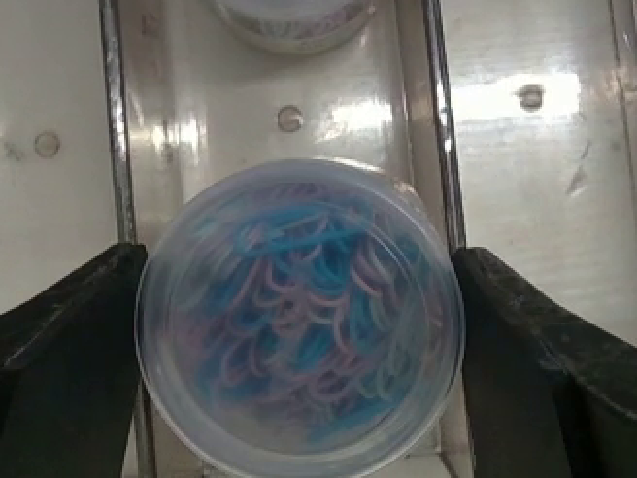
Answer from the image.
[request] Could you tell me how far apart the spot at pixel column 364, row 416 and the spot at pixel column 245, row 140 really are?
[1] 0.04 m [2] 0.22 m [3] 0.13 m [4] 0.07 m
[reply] [3]
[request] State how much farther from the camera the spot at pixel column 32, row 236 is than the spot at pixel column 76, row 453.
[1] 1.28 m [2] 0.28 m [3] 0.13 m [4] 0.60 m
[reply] [3]
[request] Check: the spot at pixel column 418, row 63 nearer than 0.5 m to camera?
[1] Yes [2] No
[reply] [1]
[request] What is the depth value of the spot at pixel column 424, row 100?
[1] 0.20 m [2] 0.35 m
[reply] [1]
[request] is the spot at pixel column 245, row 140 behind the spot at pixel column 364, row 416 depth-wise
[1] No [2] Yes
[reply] [2]
